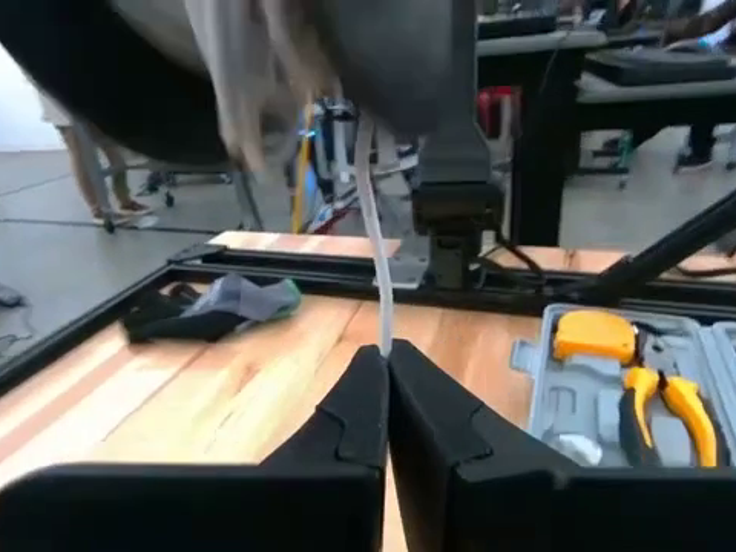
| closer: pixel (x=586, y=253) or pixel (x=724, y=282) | pixel (x=724, y=282) |
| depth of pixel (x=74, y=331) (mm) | 520 |
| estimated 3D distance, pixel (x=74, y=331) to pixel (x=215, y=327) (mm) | 160 |
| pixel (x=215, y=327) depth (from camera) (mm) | 508 |
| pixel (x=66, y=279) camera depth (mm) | 2571 |
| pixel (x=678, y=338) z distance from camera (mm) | 424 |
